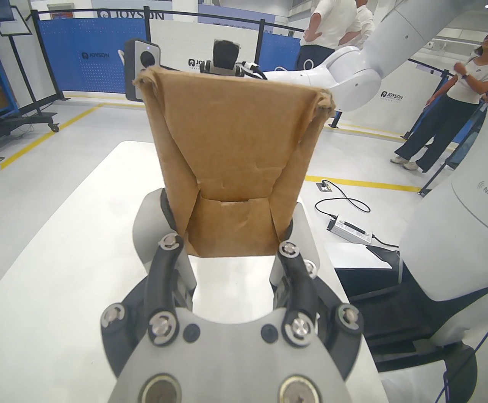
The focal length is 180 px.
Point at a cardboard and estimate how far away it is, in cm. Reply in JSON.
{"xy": [234, 143], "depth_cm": 8.1}
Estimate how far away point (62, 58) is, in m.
2.279
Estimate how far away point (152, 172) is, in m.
0.522
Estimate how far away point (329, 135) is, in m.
2.761
